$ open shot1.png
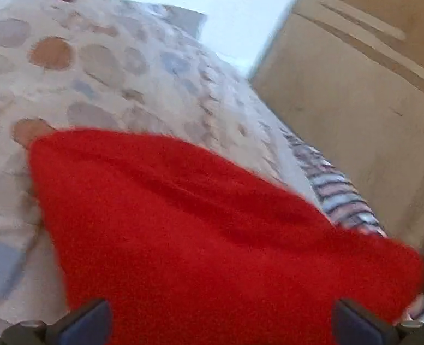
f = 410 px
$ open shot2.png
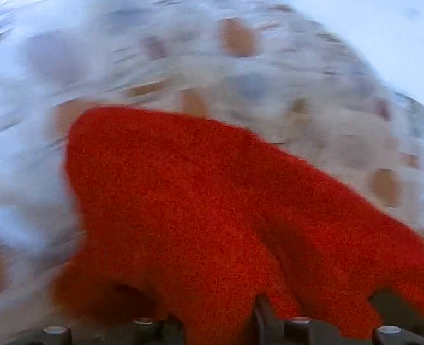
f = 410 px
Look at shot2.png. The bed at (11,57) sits 29.7 cm from the camera.
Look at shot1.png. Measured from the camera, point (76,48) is 50.5 cm away.
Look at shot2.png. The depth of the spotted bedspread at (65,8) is 34.2 cm.
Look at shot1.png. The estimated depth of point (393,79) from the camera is 99.2 cm.
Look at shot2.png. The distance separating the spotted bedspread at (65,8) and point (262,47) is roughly 25.8 cm.
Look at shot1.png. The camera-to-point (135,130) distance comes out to 47.0 cm.
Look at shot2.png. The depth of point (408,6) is 120.8 cm.
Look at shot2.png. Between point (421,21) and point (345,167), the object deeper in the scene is point (421,21).
